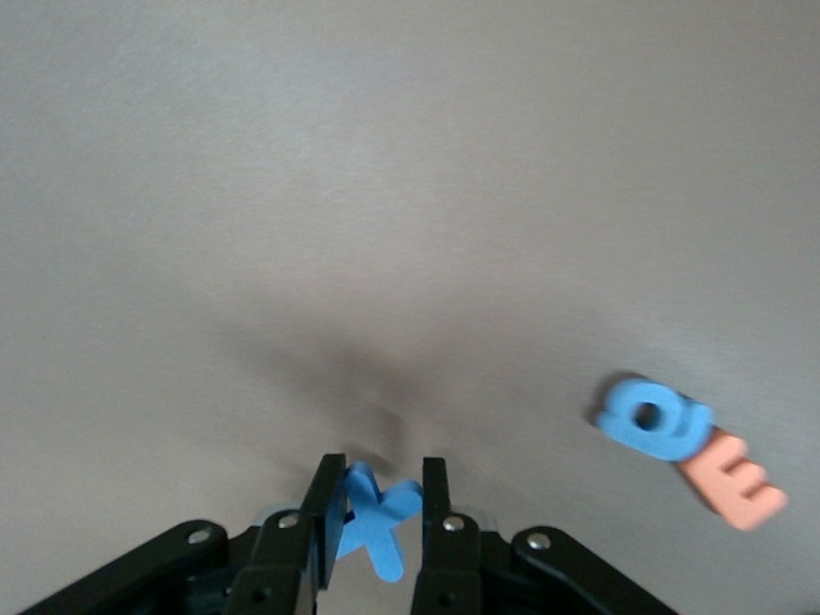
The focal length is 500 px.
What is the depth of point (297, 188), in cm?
16.5
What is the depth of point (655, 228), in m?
0.17
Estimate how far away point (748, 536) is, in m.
0.18
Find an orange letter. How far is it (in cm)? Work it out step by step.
Position in the image: (727, 479)
Edges: (705, 447), (766, 518)
Apparent span = √((766 - 705)² + (518 - 447)²) = 94 px
Real span ≈ 3.4 cm
Depth = focal length × real span / apparent span = 500 × 3.4 / 94 = 18.1 cm
